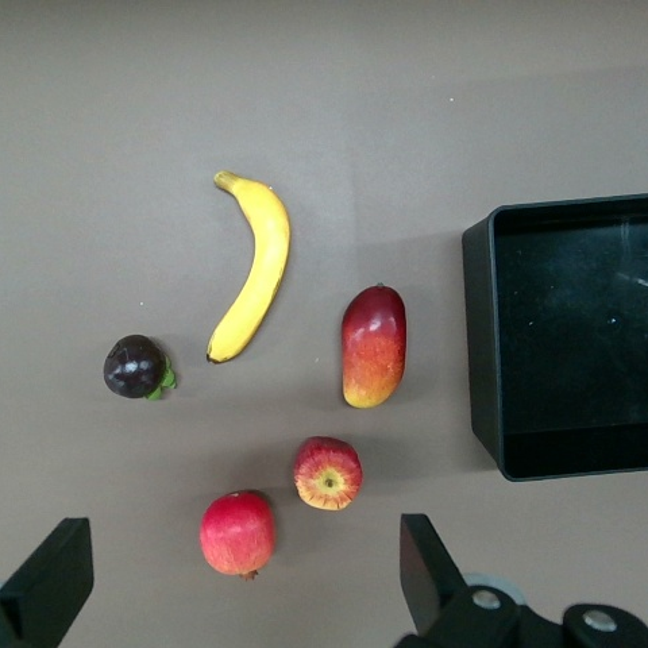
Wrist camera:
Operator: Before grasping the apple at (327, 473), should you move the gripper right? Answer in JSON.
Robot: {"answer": true}
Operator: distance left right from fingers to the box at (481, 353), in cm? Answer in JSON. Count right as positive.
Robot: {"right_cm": 19.7}
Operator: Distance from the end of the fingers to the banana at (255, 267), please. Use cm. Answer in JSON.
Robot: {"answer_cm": 36.4}
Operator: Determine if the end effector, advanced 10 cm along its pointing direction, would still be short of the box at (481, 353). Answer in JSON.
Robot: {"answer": true}
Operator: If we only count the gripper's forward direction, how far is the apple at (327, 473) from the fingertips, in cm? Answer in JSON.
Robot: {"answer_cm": 32.7}
